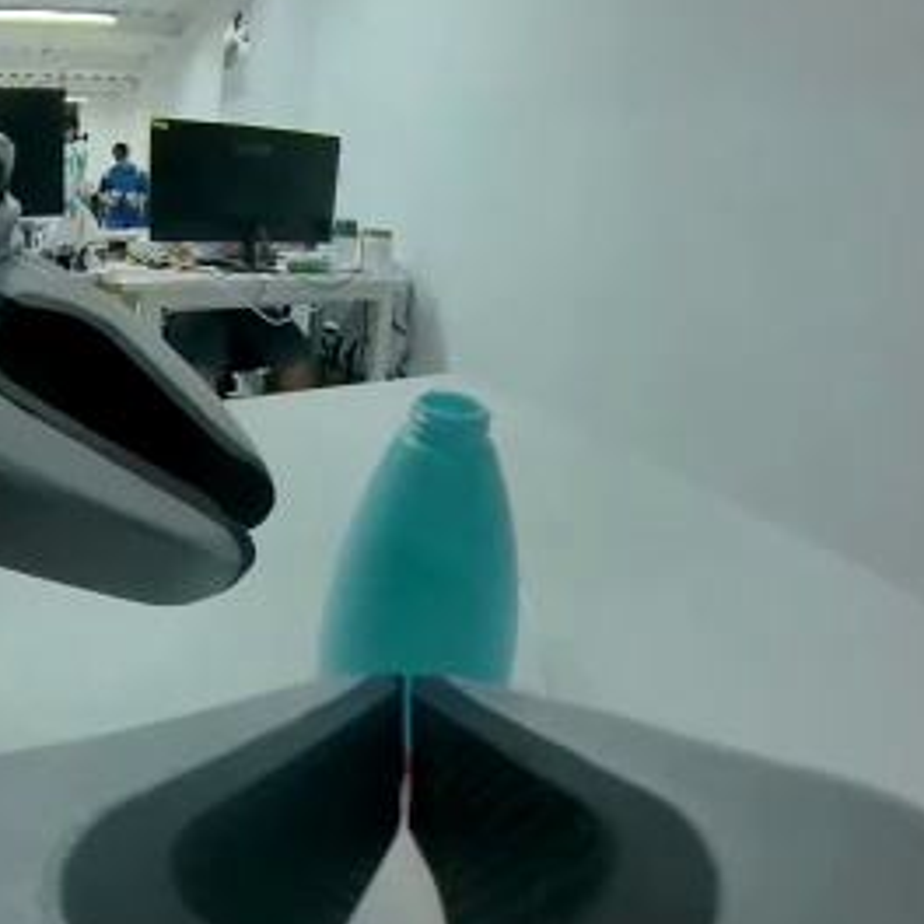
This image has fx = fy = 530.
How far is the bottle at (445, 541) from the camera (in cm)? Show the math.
Actual size ~ 5.4 cm
Opposite edges: (348, 535), (516, 546)
Size in pixels = sqrt((516 - 348)**2 + (546 - 535)**2) = 168 px
Distance = focal length * actual size / size in pixels = 530 * 5.4 / 168 = 17.0 cm
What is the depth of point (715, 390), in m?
1.089
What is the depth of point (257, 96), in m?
2.399
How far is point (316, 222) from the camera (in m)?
1.708
